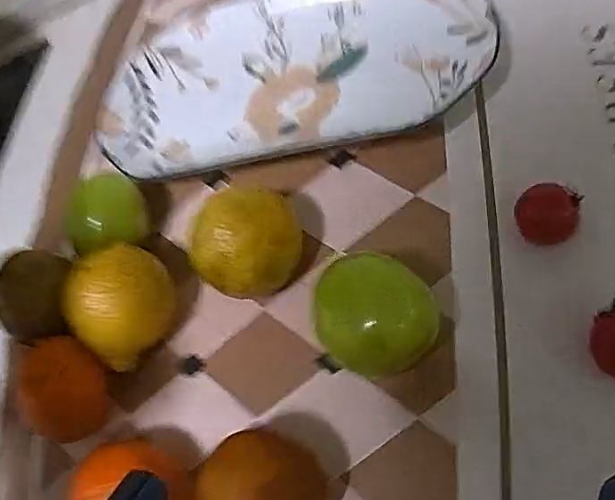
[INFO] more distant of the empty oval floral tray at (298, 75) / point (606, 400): The empty oval floral tray at (298, 75).
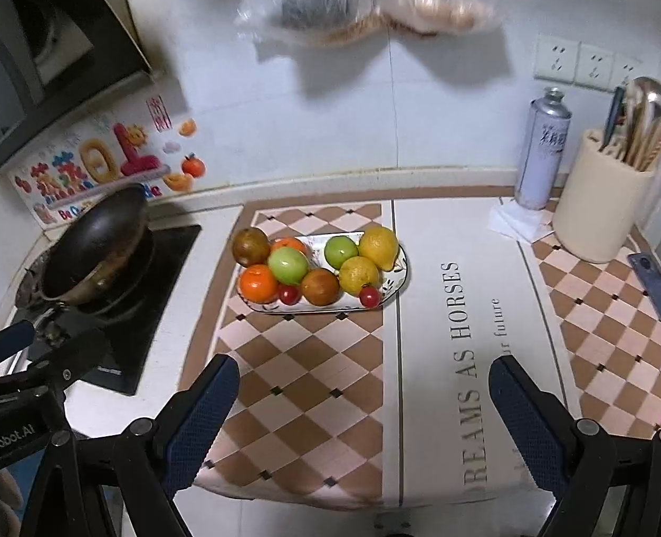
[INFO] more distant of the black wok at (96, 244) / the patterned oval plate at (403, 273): The black wok.
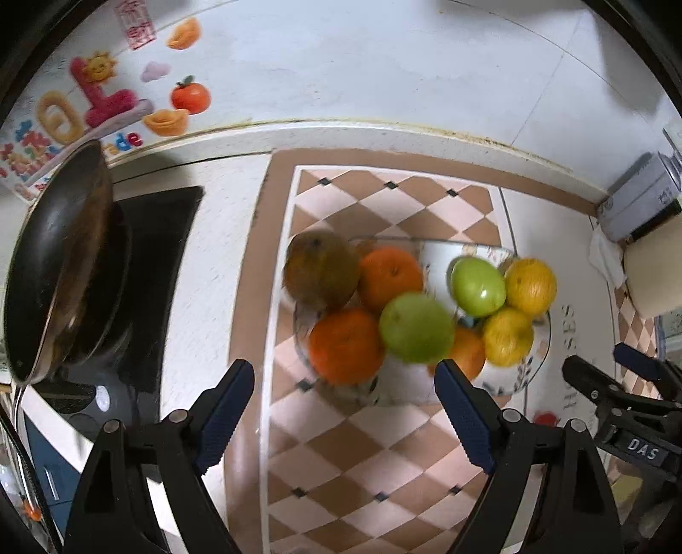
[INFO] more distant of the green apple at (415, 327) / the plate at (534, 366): The plate.
